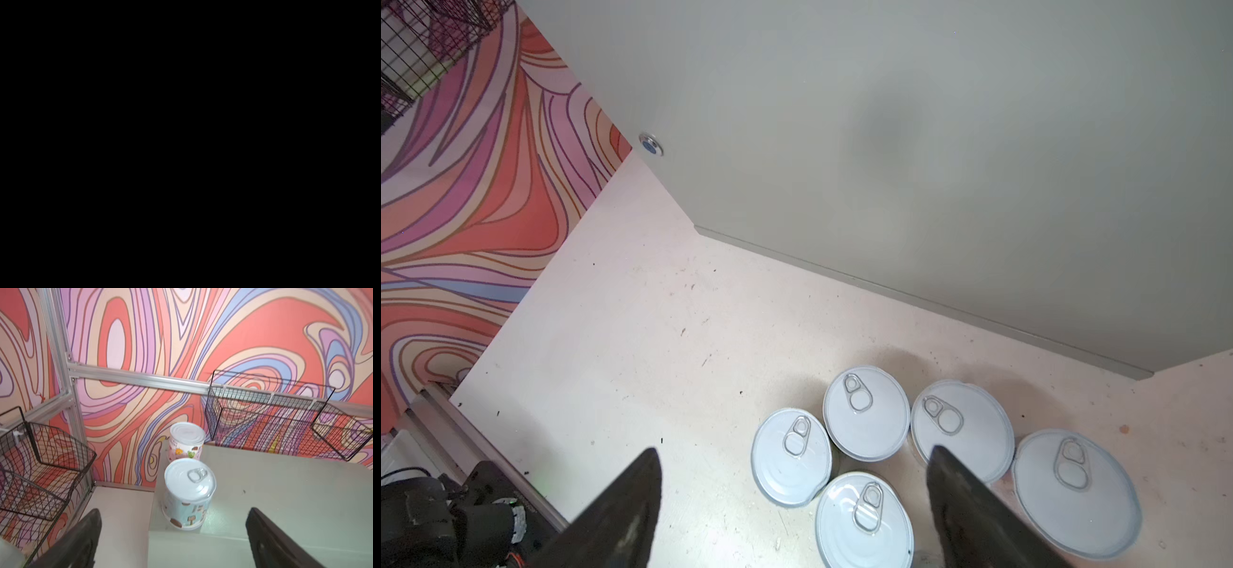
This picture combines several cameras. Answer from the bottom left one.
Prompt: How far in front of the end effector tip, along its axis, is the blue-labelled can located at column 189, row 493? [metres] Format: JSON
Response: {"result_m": 0.092}

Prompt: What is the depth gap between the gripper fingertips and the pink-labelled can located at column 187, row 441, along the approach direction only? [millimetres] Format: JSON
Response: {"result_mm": 202}

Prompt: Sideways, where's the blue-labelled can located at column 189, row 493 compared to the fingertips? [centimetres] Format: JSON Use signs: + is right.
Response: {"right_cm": 2.2}

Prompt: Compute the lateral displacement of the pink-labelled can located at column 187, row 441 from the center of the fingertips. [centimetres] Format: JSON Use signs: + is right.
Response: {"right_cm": 2.9}

